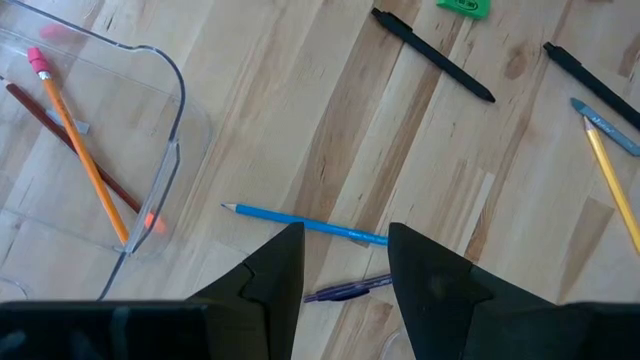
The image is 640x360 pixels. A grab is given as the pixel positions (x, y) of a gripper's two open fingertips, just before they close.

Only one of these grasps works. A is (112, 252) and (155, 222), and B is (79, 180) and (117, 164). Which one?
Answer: B

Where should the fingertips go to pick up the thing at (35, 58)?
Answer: [[68, 150], [98, 135]]

